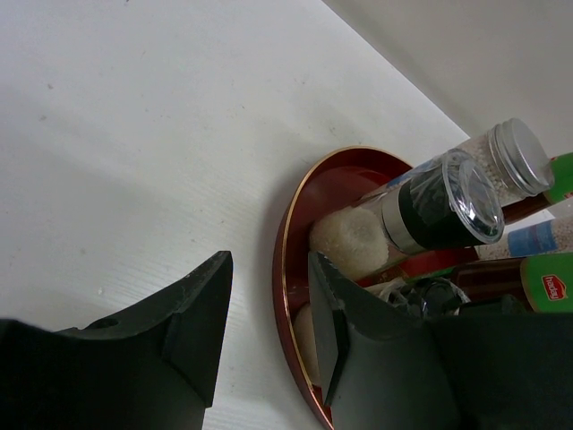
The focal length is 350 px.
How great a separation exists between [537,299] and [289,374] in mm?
169

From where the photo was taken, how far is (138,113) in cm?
25.0

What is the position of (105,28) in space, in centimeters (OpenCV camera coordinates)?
(-13.0, -14.3, 25.7)

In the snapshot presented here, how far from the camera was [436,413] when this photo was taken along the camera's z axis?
3.5 cm

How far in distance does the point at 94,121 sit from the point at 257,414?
0.220 meters

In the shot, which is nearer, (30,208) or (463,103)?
(30,208)

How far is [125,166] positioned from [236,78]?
0.144m

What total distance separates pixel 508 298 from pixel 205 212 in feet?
0.624

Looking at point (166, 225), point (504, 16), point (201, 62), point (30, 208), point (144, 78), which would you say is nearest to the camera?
point (30, 208)

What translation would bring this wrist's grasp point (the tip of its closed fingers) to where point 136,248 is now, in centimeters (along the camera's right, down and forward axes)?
(-8.5, 0.1, 6.8)

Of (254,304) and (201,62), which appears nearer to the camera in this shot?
(254,304)

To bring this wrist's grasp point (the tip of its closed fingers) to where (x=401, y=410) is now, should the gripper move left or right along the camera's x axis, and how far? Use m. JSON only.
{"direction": "right", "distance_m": 0.020}

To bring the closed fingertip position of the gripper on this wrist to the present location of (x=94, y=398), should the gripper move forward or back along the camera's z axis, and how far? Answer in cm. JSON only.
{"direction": "back", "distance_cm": 10.0}

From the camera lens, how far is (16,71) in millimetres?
212

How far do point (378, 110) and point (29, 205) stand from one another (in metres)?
0.394

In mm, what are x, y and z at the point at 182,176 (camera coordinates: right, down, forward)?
(-71, -32, 253)

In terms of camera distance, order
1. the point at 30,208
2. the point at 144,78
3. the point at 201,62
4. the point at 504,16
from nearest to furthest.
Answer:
the point at 30,208 → the point at 144,78 → the point at 201,62 → the point at 504,16

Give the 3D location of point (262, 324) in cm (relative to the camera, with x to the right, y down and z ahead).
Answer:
(-1.2, 7.5, 25.0)

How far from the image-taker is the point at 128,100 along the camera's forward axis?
9.77 inches

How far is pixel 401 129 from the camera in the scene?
0.468 m

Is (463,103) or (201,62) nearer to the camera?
(201,62)

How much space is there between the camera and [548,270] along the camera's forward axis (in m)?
0.218

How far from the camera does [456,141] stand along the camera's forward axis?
0.564 m

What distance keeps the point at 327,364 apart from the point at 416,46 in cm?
56.9

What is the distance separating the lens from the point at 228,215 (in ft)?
0.868

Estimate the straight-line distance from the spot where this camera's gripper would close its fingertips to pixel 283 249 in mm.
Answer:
99

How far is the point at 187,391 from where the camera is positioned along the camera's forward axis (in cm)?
8.3
